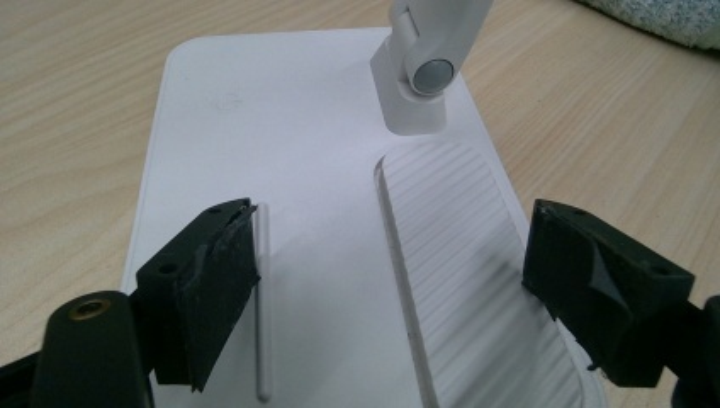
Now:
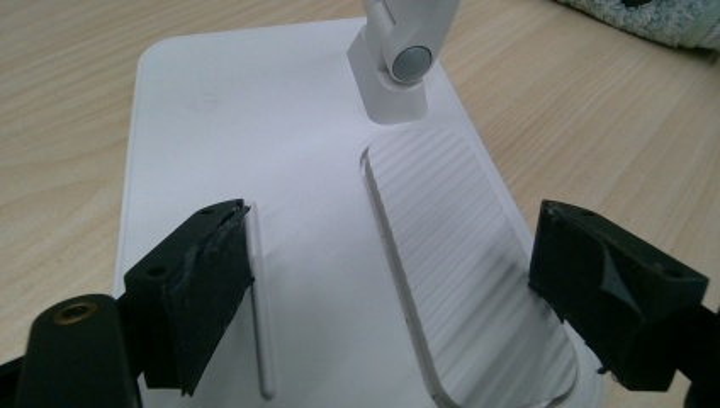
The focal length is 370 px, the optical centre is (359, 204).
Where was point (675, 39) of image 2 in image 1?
[691, 40]
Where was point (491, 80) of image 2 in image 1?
[514, 81]
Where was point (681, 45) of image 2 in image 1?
[697, 45]
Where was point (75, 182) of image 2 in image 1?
[117, 188]
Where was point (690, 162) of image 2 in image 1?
[713, 159]
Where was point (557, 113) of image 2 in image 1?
[581, 113]
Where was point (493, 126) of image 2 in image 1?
[520, 127]
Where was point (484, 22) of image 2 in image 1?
[503, 24]
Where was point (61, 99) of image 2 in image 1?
[96, 105]
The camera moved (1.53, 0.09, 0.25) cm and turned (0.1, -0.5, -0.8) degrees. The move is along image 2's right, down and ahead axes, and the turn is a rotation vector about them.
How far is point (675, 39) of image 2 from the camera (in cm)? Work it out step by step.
Same point in image 1: (691, 40)
Lens distortion: small
With the camera's turn undone = (691, 40) rotated by (-0.1, 0.5, 0.8) degrees = (699, 44)
Disparity in x = 699 - 675 = 24 px
Pixels from centre = 699 - 359 = 340 px
Depth = (focal length · move right - pixels from centre · move ahead) / disparity = (370 · 1.53 - 340 · 0.25) / 24 = (566.1 - 85) / 24 = 481.1 / 24 = 20.0 cm
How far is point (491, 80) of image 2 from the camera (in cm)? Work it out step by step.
Same point in image 1: (514, 81)
Lens distortion: small
With the camera's turn undone = (514, 81) rotated by (-0.1, 0.5, 0.8) degrees = (519, 83)
Disparity in x = 519 - 491 = 28 px
Pixels from centre = 519 - 359 = 160 px
Depth = (focal length · move right - pixels from centre · move ahead) / disparity = (370 · 1.53 - 160 · 0.25) / 28 = (566.1 - 40) / 28 = 526.1 / 28 = 18.8 cm
